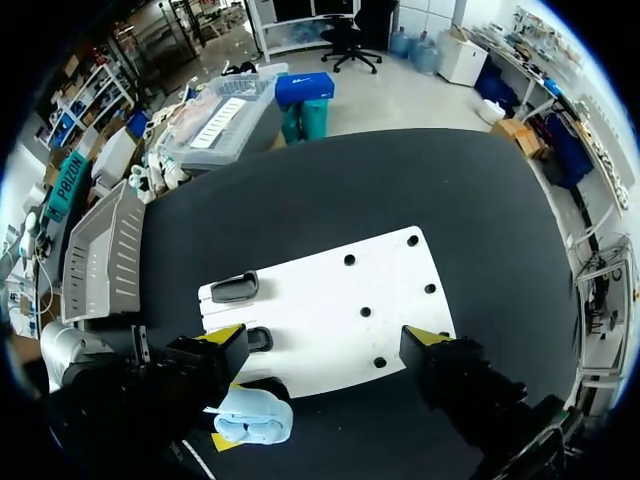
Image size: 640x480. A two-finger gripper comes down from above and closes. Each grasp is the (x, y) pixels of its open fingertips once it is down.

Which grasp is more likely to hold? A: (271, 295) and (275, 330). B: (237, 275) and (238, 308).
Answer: B

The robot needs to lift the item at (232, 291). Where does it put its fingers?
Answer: [[238, 271], [245, 310]]

